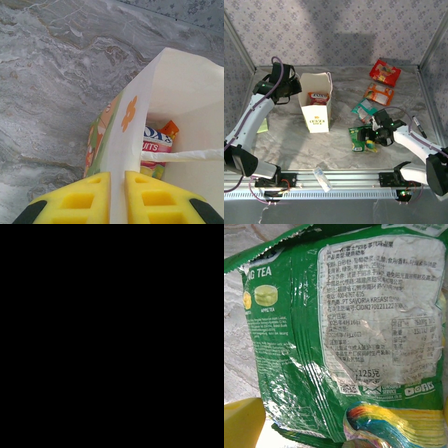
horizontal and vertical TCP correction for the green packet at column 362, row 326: right 0.3 cm / up 4.2 cm
